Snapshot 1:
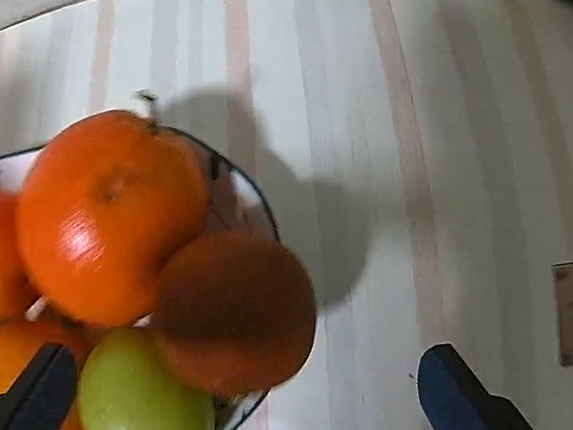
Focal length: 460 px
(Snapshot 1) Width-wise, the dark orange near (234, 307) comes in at 0.05 m.
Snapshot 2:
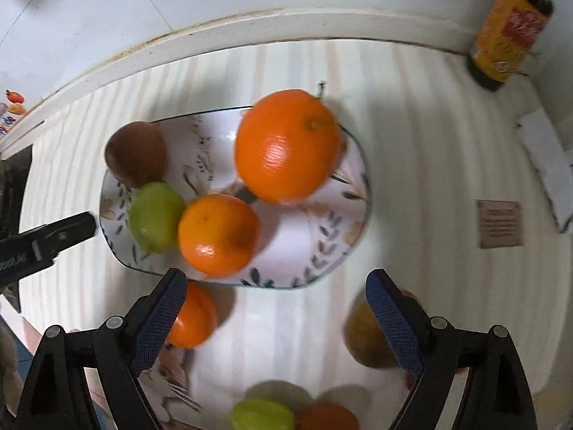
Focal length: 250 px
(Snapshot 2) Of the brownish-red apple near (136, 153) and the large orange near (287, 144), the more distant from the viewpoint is the brownish-red apple.
